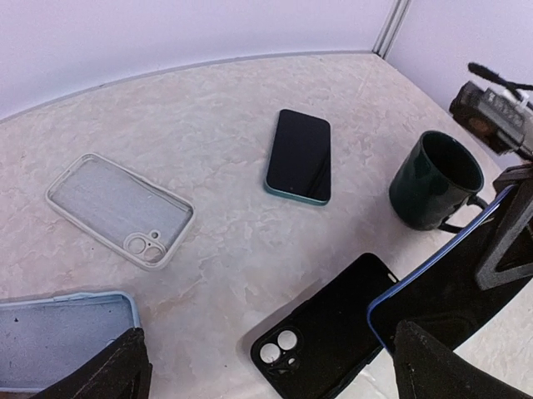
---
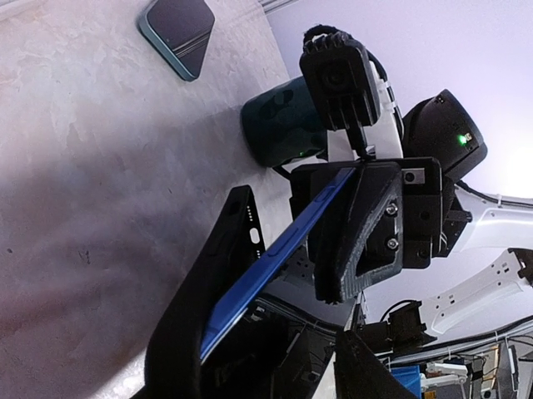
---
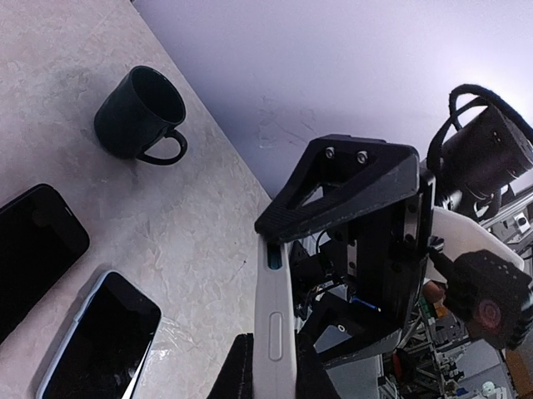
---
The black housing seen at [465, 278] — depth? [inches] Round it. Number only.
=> 5
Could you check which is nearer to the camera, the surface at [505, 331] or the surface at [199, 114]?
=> surface at [505, 331]
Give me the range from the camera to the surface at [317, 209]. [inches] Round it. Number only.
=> 5
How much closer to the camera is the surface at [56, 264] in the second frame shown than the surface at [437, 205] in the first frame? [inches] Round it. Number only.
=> 7
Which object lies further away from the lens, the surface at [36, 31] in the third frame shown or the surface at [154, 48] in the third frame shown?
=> surface at [154, 48] in the third frame shown
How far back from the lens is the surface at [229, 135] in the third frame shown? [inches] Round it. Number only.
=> 28
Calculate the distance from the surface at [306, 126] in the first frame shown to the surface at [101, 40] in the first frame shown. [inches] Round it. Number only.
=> 13
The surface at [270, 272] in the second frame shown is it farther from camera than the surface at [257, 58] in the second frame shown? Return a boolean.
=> False
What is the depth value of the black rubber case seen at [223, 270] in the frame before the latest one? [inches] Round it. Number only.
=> 3
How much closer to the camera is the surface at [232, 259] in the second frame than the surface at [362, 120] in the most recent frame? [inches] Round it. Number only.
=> 22
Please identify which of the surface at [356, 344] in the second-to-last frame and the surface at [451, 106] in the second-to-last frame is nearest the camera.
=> surface at [356, 344] in the second-to-last frame
